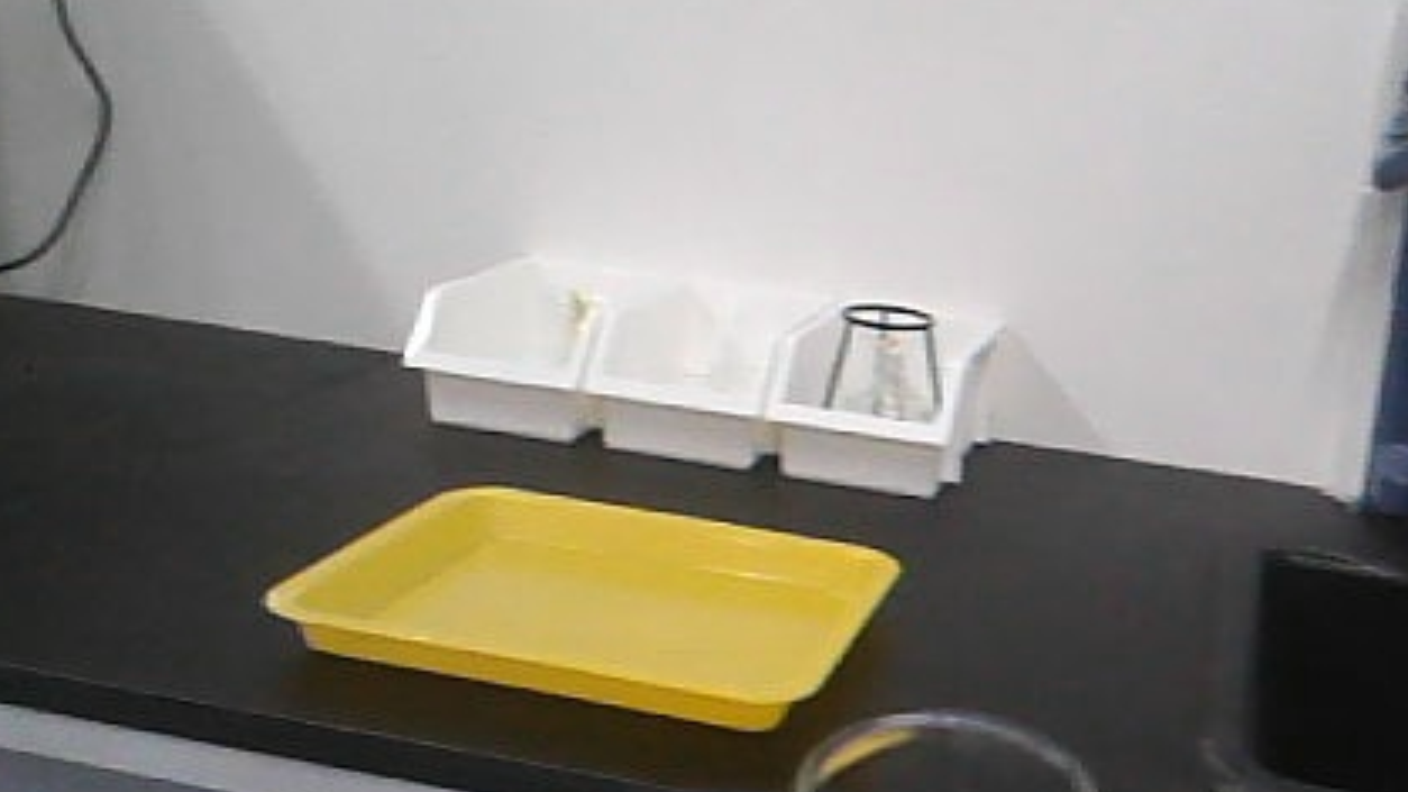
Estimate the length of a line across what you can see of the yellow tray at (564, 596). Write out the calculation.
True size ≈ 33.2 cm
Opposite edges: (336, 556), (847, 646)
Size in pixels = √((847 − 336)² + (646 − 556)²) = 519 px
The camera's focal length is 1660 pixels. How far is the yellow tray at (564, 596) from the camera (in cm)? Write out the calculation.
Depth = focal length × true size ÷ size in pixels = 1660 × 33.2 ÷ 519 = 106.2 cm
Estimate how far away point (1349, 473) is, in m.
1.49
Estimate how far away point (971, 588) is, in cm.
117.7
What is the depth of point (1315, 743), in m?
1.33
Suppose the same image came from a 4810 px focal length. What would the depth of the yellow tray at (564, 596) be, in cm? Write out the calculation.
Depth = focal length × true size ÷ size in pixels = 4810 × 33.2 ÷ 519 = 307.7 cm
